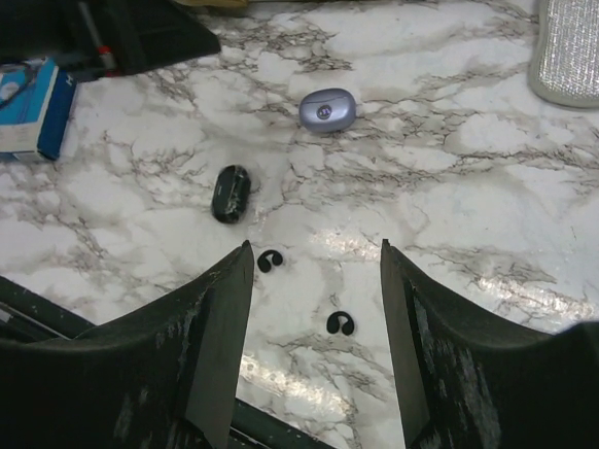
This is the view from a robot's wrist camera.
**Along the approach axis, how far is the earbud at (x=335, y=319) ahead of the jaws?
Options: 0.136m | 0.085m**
0.085m

